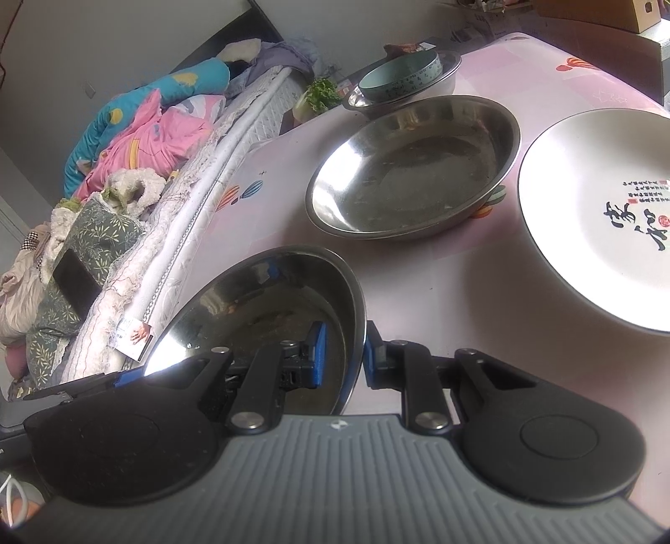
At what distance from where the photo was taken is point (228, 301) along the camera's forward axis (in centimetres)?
21.3

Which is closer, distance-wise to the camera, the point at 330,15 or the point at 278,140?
the point at 278,140

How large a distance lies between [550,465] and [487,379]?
0.033 meters

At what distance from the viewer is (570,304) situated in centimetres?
14.0

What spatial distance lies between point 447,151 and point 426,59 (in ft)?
0.571

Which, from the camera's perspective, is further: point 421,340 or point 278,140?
point 278,140

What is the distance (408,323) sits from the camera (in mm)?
193

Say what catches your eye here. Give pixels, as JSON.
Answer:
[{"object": "teal bowl", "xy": [398, 80]}]

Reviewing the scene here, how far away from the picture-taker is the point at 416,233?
0.202 meters

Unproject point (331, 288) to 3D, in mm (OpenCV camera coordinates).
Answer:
(-4, 17, 169)

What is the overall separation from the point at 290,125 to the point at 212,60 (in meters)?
0.741

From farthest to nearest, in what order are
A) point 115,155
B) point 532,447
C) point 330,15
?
point 330,15
point 115,155
point 532,447

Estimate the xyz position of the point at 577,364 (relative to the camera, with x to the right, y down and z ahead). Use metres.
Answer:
(0.122, 0.056, 0.119)

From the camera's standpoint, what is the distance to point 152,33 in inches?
55.26

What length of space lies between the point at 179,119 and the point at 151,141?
7.14 inches

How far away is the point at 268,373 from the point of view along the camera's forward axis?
0.254 feet

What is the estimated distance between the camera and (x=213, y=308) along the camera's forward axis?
0.698ft

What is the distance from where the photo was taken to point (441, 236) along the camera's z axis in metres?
0.223
